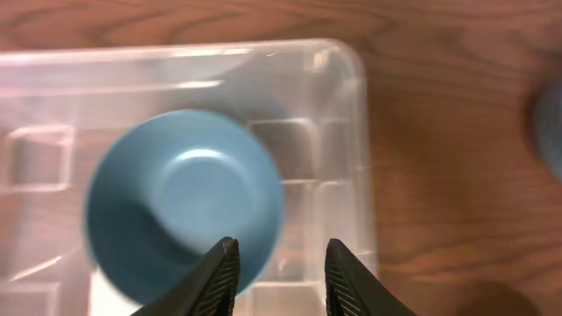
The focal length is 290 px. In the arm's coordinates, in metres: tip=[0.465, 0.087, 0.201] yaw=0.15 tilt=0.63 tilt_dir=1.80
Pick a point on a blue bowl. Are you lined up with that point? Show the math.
Blue bowl: pixel (186, 190)
Spot straight below the gripper: (289, 229)
Offset right in the picture ≈ -0.110 m
Offset up in the picture ≈ 0.040 m
Picture right, in the arm's axes = (cos(yaw), sin(yaw)) = (cos(0.15), sin(0.15)) = (0.989, 0.149)
Picture up, in the arm's axes = (-sin(yaw), cos(yaw)) = (-0.149, 0.989)
Move = offset right * picture right + offset up * picture up = -0.110 * (0.989, 0.149) + 0.040 * (-0.149, 0.989) = (-0.115, 0.023) m
Target = tip + move = (0.465, 0.087) + (-0.115, 0.023) = (0.350, 0.110) m
Distance to move = sqrt((-0.115)^2 + 0.023^2) = 0.117 m
Lined up (within 0.02 m)? 0.117 >= 0.02, so no
